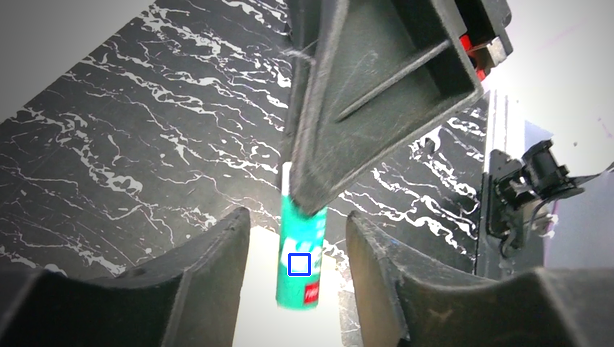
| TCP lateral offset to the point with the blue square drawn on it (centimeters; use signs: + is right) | 0.2 |
